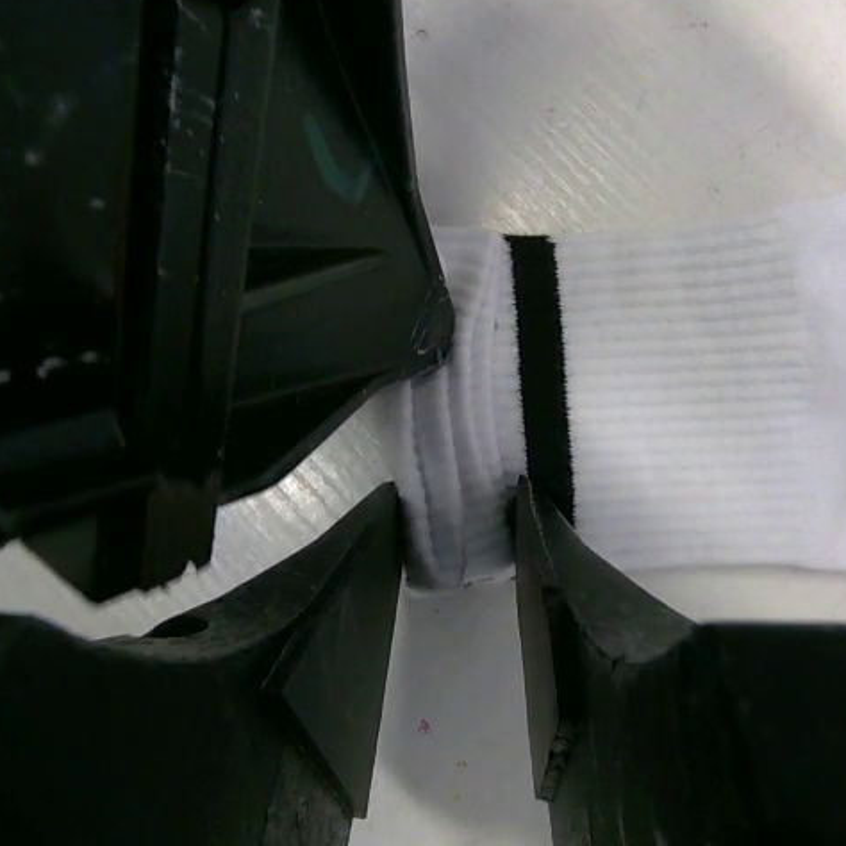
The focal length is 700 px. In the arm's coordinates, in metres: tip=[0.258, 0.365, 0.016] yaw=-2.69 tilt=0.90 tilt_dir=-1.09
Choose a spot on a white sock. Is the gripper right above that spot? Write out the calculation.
White sock: pixel (802, 386)
Spot straight below the gripper: (457, 501)
Error right in the image: about 0.073 m
Error up in the image: about 0.024 m
Image right, in the arm's axes = (cos(yaw), sin(yaw)) = (cos(-2.69), sin(-2.69)) = (-0.900, -0.436)
Image up, in the arm's axes = (-sin(yaw), cos(yaw)) = (0.436, -0.900)
Move = error right * image right + error up * image up = 0.073 * (-0.900, -0.436) + 0.024 * (0.436, -0.900) = (-0.055, -0.053) m
New position = tip + move = (0.258, 0.365) + (-0.055, -0.053) = (0.203, 0.312) m
Distance to move = sqrt((-0.055)^2 + (-0.053)^2) = 0.076 m
Lined up (within 0.02 m)? 0.076 >= 0.02, so no
